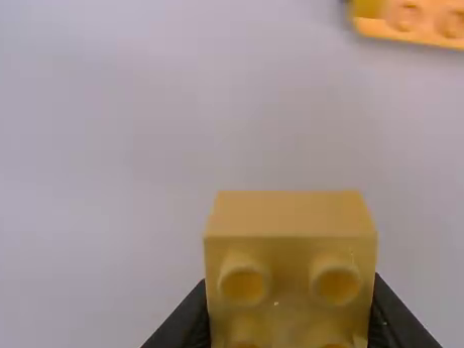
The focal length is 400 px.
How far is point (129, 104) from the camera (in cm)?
17.0
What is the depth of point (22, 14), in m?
0.17
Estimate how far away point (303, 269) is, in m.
0.08
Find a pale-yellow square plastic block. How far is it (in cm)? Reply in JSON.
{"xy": [291, 256], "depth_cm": 7.7}
